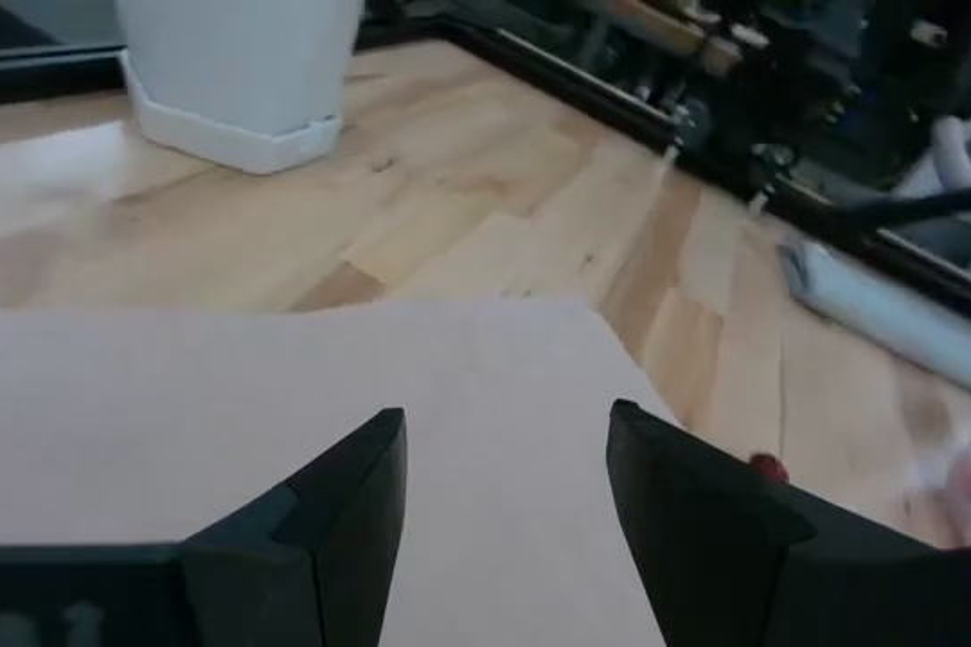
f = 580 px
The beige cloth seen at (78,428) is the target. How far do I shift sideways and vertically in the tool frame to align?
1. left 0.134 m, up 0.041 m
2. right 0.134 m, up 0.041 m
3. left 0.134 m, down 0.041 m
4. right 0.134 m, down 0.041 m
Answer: 3
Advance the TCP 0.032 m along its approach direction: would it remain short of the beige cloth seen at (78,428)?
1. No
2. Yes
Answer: 2
